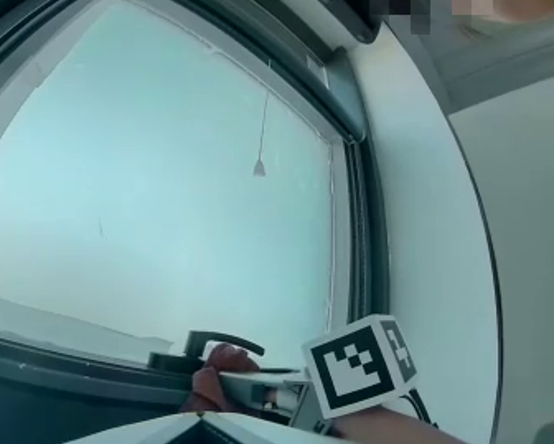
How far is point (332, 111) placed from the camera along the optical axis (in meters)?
0.775

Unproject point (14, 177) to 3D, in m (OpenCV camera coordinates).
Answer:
(-0.308, -0.082, 0.207)

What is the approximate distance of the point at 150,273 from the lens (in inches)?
11.92

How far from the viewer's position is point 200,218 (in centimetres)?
39.8

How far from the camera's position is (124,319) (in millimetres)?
253

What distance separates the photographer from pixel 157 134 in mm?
392

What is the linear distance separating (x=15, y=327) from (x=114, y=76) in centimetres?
43.0

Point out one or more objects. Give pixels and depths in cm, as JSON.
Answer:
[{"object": "cloth", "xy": [225, 360], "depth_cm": 24.7}]

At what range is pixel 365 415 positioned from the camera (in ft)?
0.542

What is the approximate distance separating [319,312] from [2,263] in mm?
599

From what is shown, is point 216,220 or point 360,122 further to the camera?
point 360,122

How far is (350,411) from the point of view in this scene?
6.06 inches

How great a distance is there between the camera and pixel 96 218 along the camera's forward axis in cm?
27.2

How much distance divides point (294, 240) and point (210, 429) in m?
0.505

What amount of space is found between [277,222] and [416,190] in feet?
1.466

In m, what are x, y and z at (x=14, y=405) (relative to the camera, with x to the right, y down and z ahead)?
(-0.214, 0.144, 0.092)

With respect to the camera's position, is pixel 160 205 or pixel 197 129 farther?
pixel 197 129

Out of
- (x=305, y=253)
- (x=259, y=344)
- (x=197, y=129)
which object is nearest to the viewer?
(x=259, y=344)
